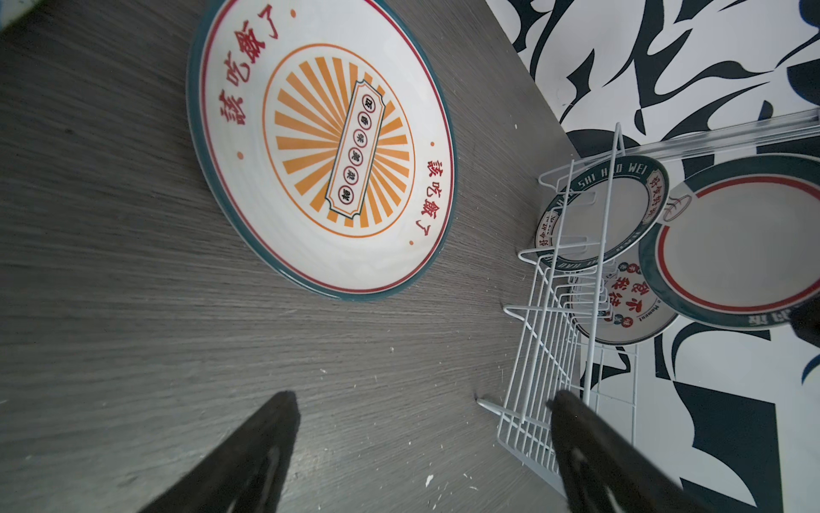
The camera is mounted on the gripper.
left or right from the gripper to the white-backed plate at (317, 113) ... left
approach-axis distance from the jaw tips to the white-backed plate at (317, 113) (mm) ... 148
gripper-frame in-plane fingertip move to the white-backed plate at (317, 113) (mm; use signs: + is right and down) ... -66, -76
